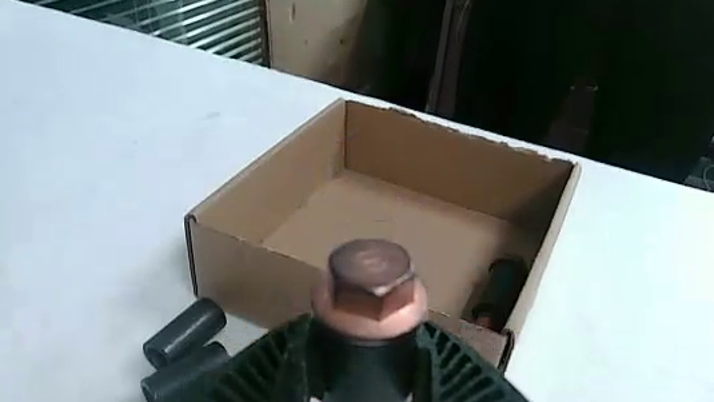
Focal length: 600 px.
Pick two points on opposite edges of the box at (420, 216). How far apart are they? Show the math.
Real size ~ 18.3 cm
Opposite edges: (191, 210), (562, 221)
Size in pixels = sqrt((562 - 191)**2 + (221 - 210)**2) = 371 px
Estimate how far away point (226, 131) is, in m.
0.46
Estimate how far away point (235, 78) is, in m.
0.54
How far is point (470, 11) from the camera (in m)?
0.96
